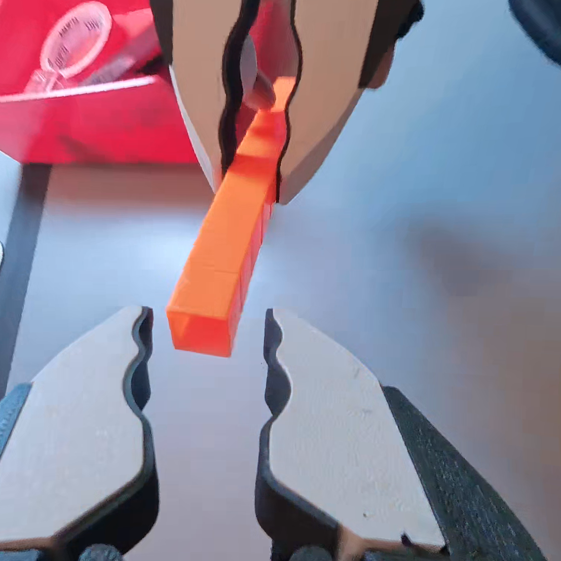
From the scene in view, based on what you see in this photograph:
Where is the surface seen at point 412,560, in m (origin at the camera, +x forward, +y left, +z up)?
(0.059, -0.019, -0.042)

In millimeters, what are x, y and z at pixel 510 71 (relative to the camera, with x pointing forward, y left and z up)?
(332, -146, 133)

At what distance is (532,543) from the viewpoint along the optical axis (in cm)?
6.5

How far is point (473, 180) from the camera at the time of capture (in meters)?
0.307

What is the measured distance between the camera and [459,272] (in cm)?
28.4

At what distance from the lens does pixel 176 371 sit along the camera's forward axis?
30.2 cm

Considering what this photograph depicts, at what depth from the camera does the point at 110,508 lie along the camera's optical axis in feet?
0.189

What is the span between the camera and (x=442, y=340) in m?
0.270

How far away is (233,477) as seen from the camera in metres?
0.261

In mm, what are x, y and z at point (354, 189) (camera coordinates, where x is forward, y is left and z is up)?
(327, -47, 61)

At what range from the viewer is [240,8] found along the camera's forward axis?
6.10 inches

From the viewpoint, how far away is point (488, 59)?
34.0 cm
